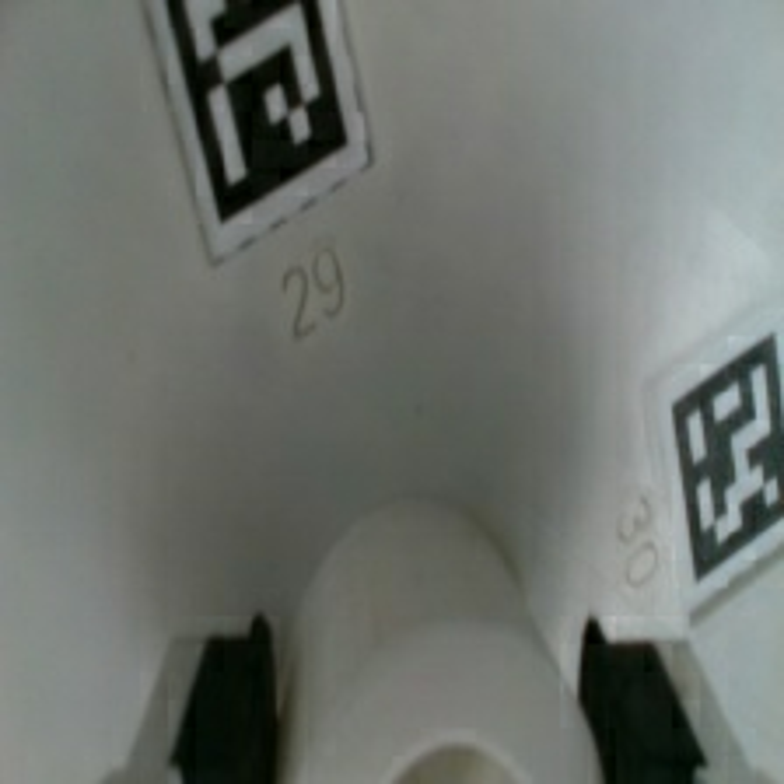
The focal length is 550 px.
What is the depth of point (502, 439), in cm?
10.0
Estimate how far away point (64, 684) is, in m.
0.092
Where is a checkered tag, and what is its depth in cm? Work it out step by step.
Pixel: (264, 103)
Opposite edges: (179, 130), (355, 86)
Size in pixels = √((355 - 179)² + (130 - 86)²) = 181 px
True size ≈ 2.8 cm
Distance = focal length · true size / size in pixels = 550 · 2.8 / 181 = 8.5 cm
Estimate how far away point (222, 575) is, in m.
0.094
